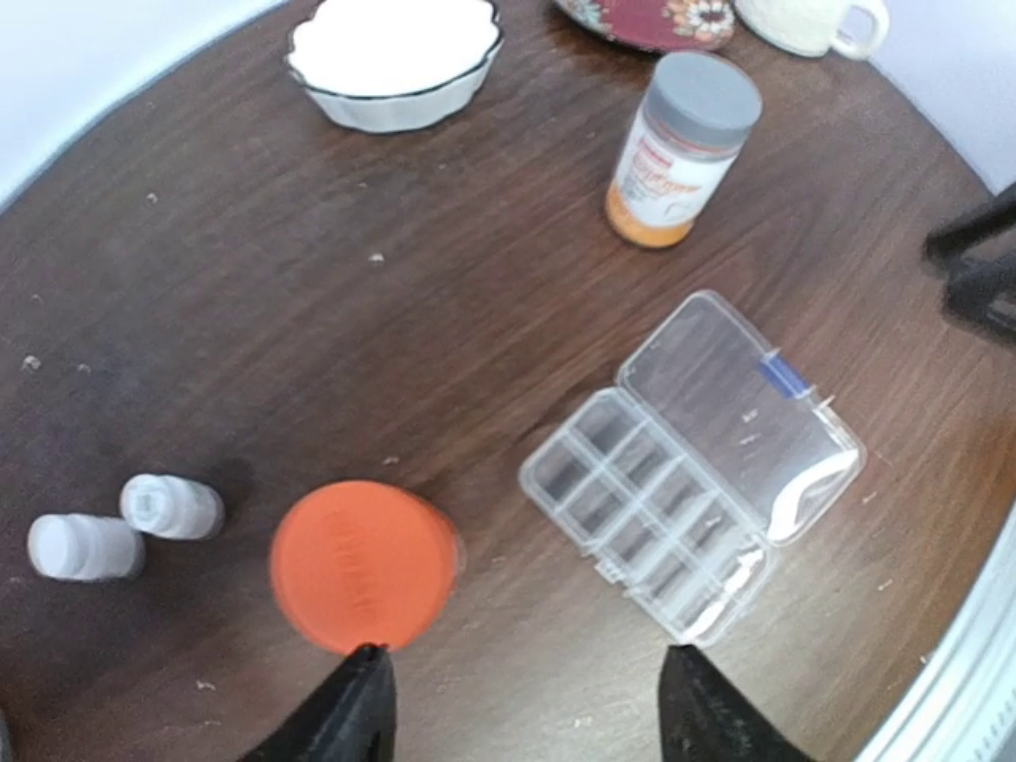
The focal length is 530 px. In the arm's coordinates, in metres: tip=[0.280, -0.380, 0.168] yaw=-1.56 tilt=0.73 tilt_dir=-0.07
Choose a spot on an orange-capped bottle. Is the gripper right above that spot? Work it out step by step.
Orange-capped bottle: pixel (364, 564)
Going straight down, the gripper lands at: (503, 605)
Gap right in the picture ≈ -0.043 m
Gap up in the picture ≈ 0.019 m
Picture right, in the arm's axes = (cos(yaw), sin(yaw)) = (cos(-1.56), sin(-1.56)) = (0.011, -1.000)
Picture up, in the arm's axes = (-sin(yaw), cos(yaw)) = (1.000, 0.011)
Move = gap right × picture right + gap up × picture up = -0.043 × (0.011, -1.000) + 0.019 × (1.000, 0.011) = (0.019, 0.043) m
Target = tip + move = (0.280, -0.380) + (0.019, 0.043) = (0.299, -0.337) m
Length of the move = √(0.019² + 0.043²) = 0.047 m
Lined up (within 0.02 m)? 0.047 ≥ 0.02, so no
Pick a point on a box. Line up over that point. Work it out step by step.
Box: pixel (691, 465)
Going straight down, the gripper lands at: (503, 605)
Gap right in the picture ≈ 0.094 m
Gap up in the picture ≈ 0.068 m
Picture right, in the arm's axes = (cos(yaw), sin(yaw)) = (cos(-1.56), sin(-1.56)) = (0.011, -1.000)
Picture up, in the arm's axes = (-sin(yaw), cos(yaw)) = (1.000, 0.011)
Move = gap right × picture right + gap up × picture up = 0.094 × (0.011, -1.000) + 0.068 × (1.000, 0.011) = (0.069, -0.093) m
Target = tip + move = (0.280, -0.380) + (0.069, -0.093) = (0.349, -0.473) m
Length of the move = √(0.069² + (-0.093)²) = 0.116 m
Lined up before moving (within 0.02 m)? 0.116 ≥ 0.02, so no
